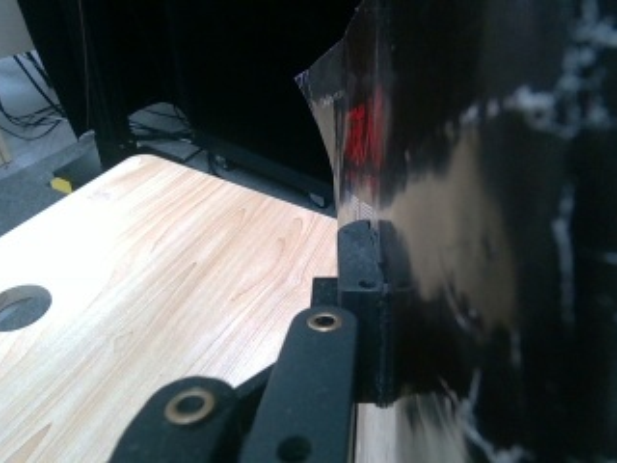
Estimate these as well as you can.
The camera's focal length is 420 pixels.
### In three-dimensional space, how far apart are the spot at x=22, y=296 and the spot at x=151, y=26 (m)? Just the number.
1.25

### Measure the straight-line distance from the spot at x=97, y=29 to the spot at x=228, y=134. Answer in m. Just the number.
0.48

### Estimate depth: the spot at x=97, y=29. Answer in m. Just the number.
1.20

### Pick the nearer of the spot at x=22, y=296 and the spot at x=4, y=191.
spot at x=22, y=296

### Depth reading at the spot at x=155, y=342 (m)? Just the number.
0.36

